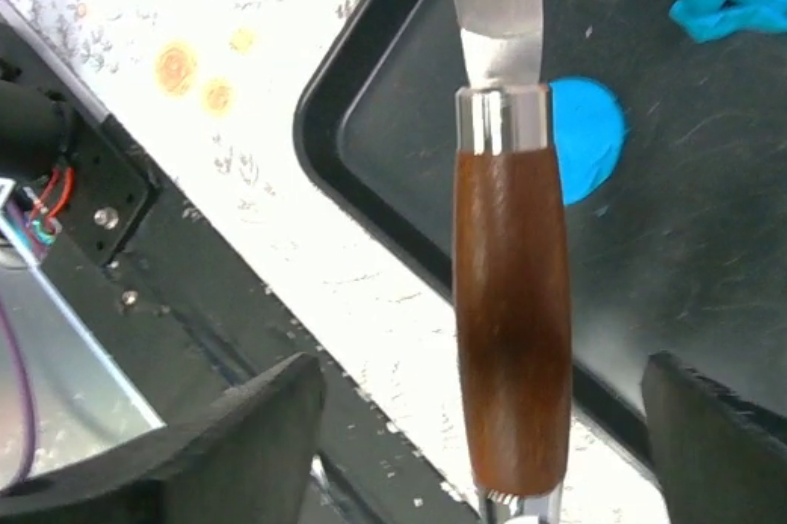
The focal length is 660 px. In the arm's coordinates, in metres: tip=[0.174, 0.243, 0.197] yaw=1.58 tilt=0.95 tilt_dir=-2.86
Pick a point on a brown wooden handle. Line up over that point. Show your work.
Brown wooden handle: at (512, 295)
Spot straight below the gripper: (481, 364)
Gap right in the picture ≈ 0.014 m
Gap up in the picture ≈ 0.016 m
Picture right, in the arm's axes = (cos(yaw), sin(yaw)) = (cos(1.58), sin(1.58)) = (-0.009, 1.000)
Picture up, in the arm's axes = (-sin(yaw), cos(yaw)) = (-1.000, -0.009)
Move = gap right · picture right + gap up · picture up = 0.014 · (-0.009, 1.000) + 0.016 · (-1.000, -0.009) = (-0.016, 0.014) m
Goal = tip + move = (0.174, 0.243) + (-0.016, 0.014) = (0.158, 0.257) m
Distance to move = √((-0.016)² + 0.014²) = 0.021 m
Lined up already (within 0.02 m)? 0.021 ≥ 0.02, so no
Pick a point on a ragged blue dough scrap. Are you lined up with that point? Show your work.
Ragged blue dough scrap: at (583, 101)
Spot straight below the gripper: (481, 364)
Gap right in the picture ≈ -0.015 m, after correcting for the viewing angle (in raw pixels, the point is right of the landing spot)
Gap up in the picture ≈ 0.113 m
Picture right, in the arm's axes = (cos(yaw), sin(yaw)) = (cos(1.58), sin(1.58)) = (-0.009, 1.000)
Picture up, in the arm's axes = (-sin(yaw), cos(yaw)) = (-1.000, -0.009)
Move = gap right · picture right + gap up · picture up = -0.015 · (-0.009, 1.000) + 0.113 · (-1.000, -0.009) = (-0.113, -0.016) m
Goal = tip + move = (0.174, 0.243) + (-0.113, -0.016) = (0.061, 0.227) m
Distance to move = √((-0.113)² + (-0.016)²) = 0.114 m
Lined up (within 0.02 m)? 0.114 ≥ 0.02, so no
